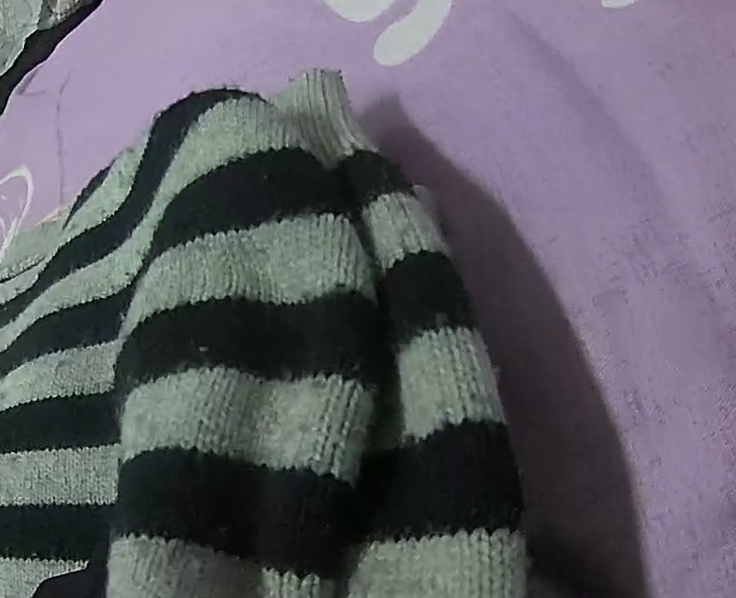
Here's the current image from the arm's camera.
Q1. Give the pixel coordinates of the garment. Answer "skip" if you can't see it.
A1. 258,422

Q2. What is the depth value of the spot at pixel 289,484? Reply in plain English.
A2. 0.078 m or so.

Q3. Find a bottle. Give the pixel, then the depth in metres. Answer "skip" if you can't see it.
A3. skip

Q4. the depth at the spot at pixel 139,186? Reply in plain English.
A4. Its depth is about 0.144 m.

